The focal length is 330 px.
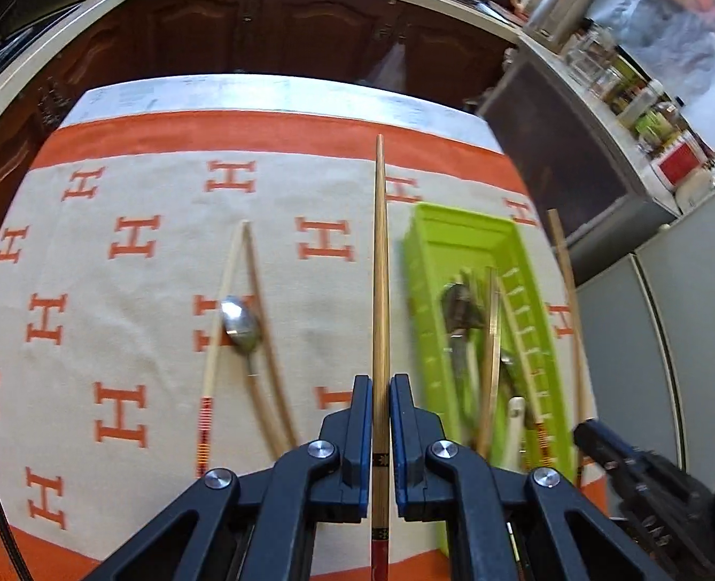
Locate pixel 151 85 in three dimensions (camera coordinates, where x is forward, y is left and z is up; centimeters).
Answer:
(33.5, 30.1, 29.8)

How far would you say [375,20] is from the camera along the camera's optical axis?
2.164 ft

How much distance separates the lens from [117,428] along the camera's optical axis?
0.174 meters

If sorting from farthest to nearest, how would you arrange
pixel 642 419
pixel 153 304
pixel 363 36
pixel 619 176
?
pixel 363 36
pixel 619 176
pixel 642 419
pixel 153 304

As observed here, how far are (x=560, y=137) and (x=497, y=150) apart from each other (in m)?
0.363

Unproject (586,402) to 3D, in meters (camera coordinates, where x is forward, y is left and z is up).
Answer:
(0.285, -0.254, -0.123)

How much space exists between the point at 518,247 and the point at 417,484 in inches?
11.16

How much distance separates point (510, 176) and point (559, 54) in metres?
0.813

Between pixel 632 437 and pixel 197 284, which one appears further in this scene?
pixel 632 437

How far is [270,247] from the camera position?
0.883ft

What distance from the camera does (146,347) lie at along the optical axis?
0.678 feet

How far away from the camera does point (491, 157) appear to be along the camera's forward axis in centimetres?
42.5

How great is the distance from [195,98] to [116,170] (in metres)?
0.152

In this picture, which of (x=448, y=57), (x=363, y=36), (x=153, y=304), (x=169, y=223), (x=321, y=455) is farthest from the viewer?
(x=448, y=57)

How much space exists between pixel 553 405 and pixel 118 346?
357 mm

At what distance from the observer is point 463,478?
6.5 centimetres

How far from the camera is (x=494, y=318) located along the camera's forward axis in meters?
0.265

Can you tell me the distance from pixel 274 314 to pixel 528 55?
3.169 feet

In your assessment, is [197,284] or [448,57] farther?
[448,57]

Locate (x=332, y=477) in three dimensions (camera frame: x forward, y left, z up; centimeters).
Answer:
(7.2, 0.7, -4.6)

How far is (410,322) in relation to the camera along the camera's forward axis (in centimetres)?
27.3

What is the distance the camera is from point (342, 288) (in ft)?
0.887
